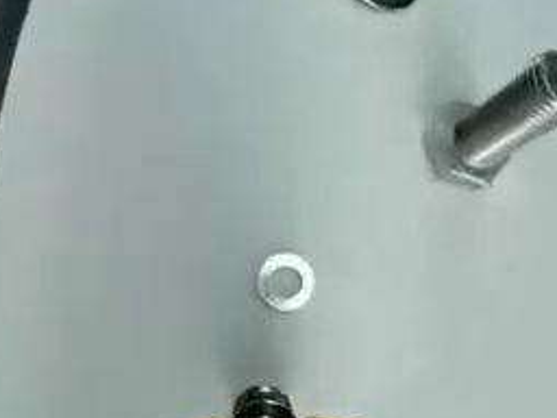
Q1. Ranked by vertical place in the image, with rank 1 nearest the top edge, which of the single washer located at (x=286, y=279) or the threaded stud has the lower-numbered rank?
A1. The threaded stud

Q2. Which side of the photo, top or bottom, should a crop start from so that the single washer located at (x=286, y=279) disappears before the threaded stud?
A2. Bottom

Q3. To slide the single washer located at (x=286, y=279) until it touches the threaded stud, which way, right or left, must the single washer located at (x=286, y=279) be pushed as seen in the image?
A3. Right

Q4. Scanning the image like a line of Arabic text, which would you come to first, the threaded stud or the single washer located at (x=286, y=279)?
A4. The threaded stud

